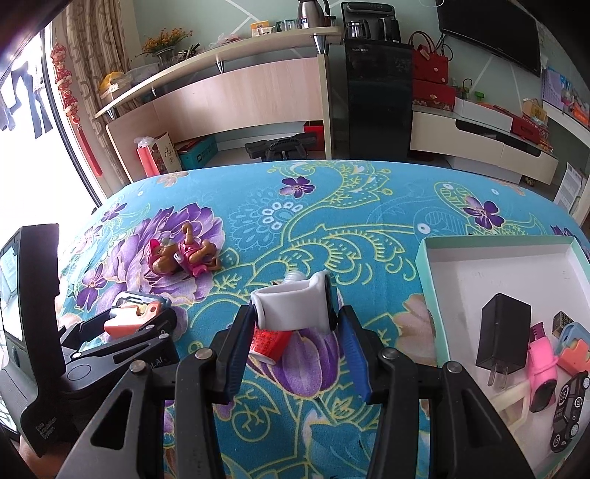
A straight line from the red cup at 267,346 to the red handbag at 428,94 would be 144.4 cm long.
